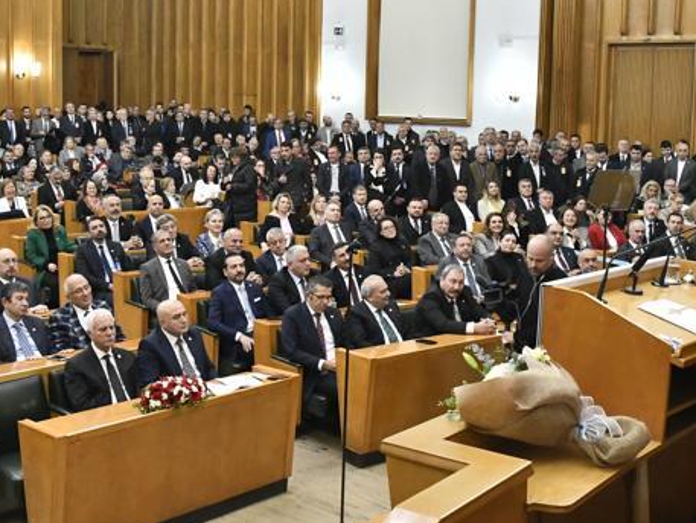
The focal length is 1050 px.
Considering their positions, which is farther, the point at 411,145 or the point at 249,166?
the point at 411,145

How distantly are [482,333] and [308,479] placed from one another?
1367 mm

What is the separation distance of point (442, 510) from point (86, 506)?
97.3 inches

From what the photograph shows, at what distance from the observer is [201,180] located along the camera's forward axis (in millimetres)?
12131

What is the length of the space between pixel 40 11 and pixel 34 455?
13766 mm

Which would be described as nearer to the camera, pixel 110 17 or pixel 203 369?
pixel 203 369

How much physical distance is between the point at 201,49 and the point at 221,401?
1517 centimetres

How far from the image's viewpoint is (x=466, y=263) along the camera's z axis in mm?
8032

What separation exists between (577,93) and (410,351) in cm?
1011

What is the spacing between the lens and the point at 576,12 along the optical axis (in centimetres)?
1477

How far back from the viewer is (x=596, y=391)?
3.33 meters

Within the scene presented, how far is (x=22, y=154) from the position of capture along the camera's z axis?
13019 millimetres

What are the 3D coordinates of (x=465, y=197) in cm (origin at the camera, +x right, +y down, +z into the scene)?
(119, -65, 1067)

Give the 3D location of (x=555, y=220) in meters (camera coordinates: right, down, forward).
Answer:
(2.02, -0.40, 10.26)

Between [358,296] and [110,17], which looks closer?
[358,296]

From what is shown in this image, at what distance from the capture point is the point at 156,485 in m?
4.72

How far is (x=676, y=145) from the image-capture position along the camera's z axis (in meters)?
13.1

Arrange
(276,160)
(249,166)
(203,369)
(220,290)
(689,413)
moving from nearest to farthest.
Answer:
(689,413), (203,369), (220,290), (249,166), (276,160)

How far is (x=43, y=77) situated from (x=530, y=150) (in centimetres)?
852

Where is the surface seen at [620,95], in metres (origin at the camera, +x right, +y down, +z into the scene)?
(3.83, -2.33, 14.74)

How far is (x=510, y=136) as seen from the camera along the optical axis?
1474 centimetres

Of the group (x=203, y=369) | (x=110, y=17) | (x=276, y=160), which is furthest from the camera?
(x=110, y=17)

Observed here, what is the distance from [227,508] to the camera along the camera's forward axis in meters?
5.12
